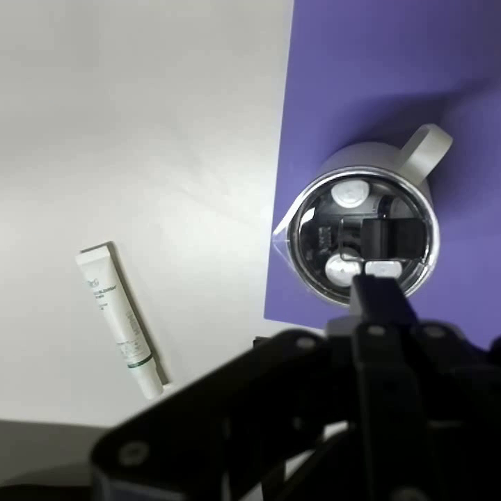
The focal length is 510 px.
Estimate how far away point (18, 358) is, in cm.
50.2
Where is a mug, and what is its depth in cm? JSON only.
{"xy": [358, 227], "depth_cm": 29.0}
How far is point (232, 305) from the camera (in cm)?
43.1
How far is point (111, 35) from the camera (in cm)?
37.4
